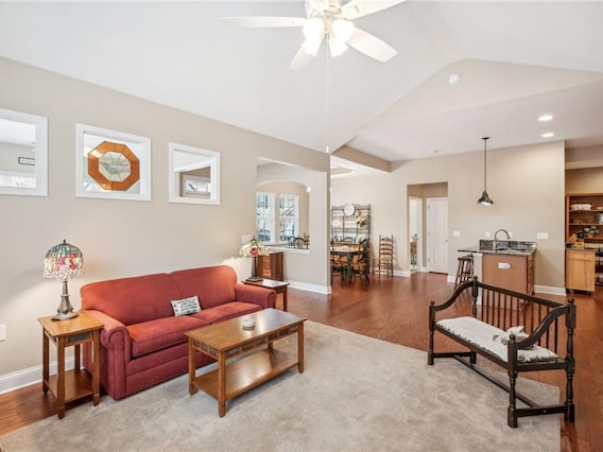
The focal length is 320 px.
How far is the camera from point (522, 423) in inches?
89.0

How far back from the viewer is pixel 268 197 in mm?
9239

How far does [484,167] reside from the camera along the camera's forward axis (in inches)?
281

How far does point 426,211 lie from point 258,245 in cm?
623

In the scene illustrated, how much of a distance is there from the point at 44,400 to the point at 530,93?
6099 millimetres

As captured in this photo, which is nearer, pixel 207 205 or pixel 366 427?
pixel 366 427

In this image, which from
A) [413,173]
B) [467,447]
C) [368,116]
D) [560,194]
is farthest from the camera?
[413,173]

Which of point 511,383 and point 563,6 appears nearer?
point 511,383

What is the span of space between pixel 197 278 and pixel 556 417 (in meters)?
3.46

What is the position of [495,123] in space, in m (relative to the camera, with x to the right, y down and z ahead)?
(3.18, -1.68, 5.36)

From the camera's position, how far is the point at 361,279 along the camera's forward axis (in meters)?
7.83

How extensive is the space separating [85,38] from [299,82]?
233 centimetres

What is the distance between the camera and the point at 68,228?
115 inches

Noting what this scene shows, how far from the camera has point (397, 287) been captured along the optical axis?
22.9ft

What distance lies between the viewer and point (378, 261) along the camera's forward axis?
8.66 metres

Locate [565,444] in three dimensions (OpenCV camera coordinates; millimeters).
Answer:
(1666, 1381, 2077)

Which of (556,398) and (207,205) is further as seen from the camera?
(207,205)

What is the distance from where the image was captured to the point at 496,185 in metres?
6.99

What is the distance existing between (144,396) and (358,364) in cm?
192

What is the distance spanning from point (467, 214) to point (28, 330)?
7.78 meters

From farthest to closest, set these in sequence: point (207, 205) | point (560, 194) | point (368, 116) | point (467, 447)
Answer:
1. point (560, 194)
2. point (368, 116)
3. point (207, 205)
4. point (467, 447)

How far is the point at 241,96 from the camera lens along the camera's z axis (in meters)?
3.99

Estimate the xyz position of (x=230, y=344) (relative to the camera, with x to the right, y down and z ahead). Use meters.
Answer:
(-0.53, 0.88, 2.37)
